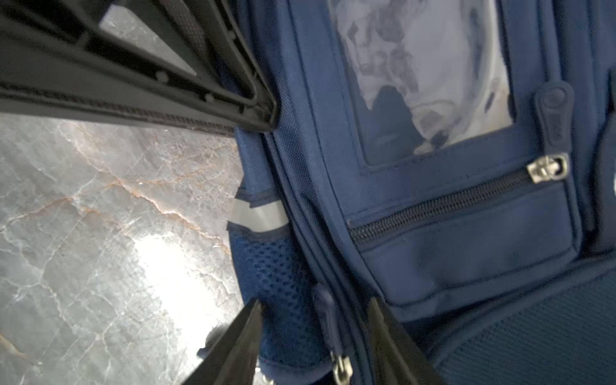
Operator: In the end effector's frame, what displacement reaches the zipper run?
Robot: right by 0.120 metres, up by 0.047 metres, forward by 0.040 metres
Operator: Checking: how far is the backpack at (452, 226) from my camera right now?
Robot: ~0.110 metres
Operator: left/right distance from the fingertips to the backpack
Robot: right by 0.072 metres
